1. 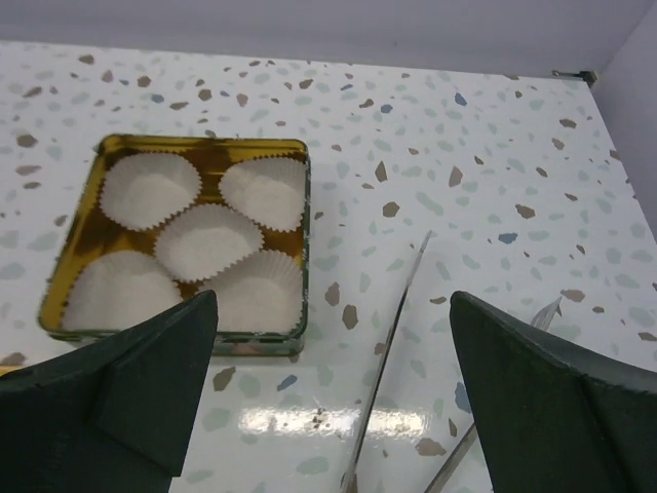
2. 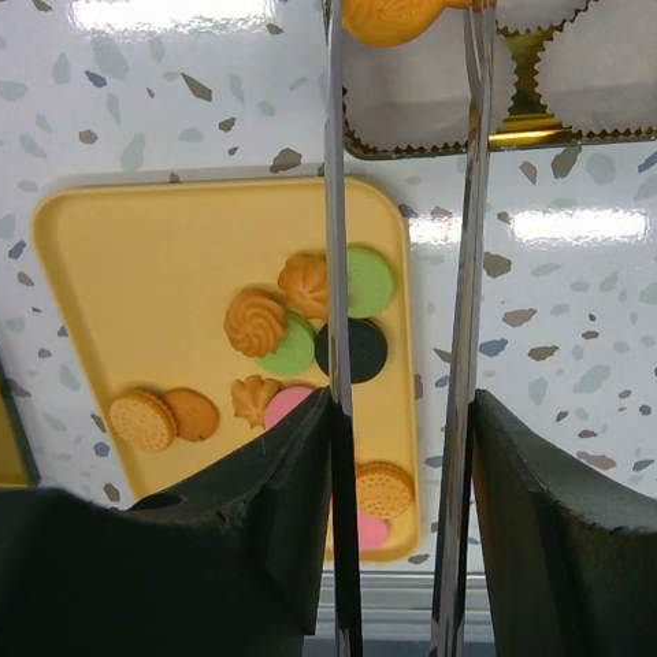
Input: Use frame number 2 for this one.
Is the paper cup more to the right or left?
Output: Right.
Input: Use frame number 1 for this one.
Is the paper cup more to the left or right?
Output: Left.
